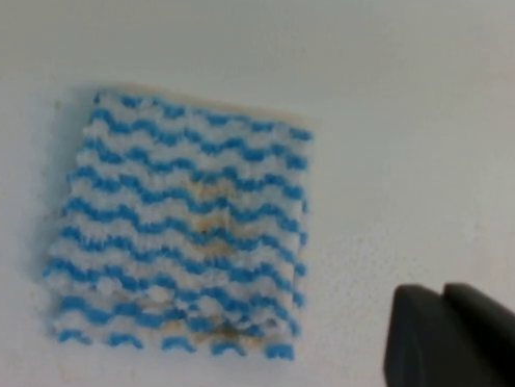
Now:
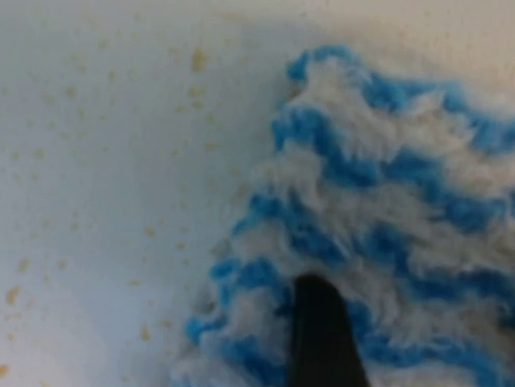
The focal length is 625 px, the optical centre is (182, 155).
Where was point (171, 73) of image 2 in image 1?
[35, 136]
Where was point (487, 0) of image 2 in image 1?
[161, 95]
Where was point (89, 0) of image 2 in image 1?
out of view
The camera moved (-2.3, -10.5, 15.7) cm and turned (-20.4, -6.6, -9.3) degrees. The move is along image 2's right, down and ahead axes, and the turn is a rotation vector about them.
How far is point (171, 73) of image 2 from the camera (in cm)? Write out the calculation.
In image 1: (35, 136)
Lens distortion: small
Without the rotation = (35, 136) rotated by (20.4, 6.6, 9.3) degrees = (125, -116)
Parallax in y = -116 − 73 = -189 px
Pixels from centre = -116 − 155 = -271 px
Depth = (focal length × move down − pixels from centre × move ahead) / parallax = (625 × (-10.5) − (-271) × 15.7) / (-189) = (-6562.5 − (-4254.7)) / (-189) = -2307.8 / (-189) = 12.2 cm
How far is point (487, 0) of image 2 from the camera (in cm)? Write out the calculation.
In image 1: (161, 95)
Lens distortion: small
Without the rotation = (161, 95) rotated by (20.4, 6.6, 9.3) degrees = (266, -145)
Parallax in x = 266 − 487 = -221 px
Pixels from centre = 266 − 182 = 84 px
Depth = (focal length × move right − pixels from centre × move ahead) / parallax = (625 × (-2.3) − 84 × 15.7) / (-221) = (-1437.5 − 1318.8) / (-221) = -2756.3 / (-221) = 12.5 cm
